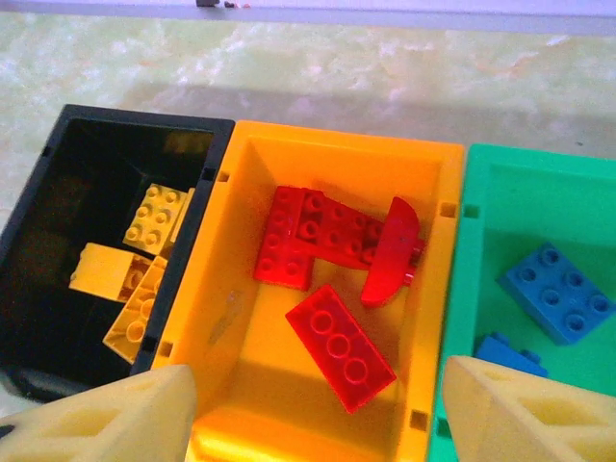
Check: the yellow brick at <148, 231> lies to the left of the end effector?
Yep

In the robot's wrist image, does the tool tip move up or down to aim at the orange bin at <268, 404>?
Down

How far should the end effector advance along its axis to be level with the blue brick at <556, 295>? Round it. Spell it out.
Ten centimetres

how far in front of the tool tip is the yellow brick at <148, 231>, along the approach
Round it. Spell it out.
Seventeen centimetres

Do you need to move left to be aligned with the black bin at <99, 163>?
Yep

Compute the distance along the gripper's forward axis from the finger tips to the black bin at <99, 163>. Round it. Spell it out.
Eighteen centimetres

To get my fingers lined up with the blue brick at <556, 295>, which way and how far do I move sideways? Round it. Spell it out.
Right by thirteen centimetres

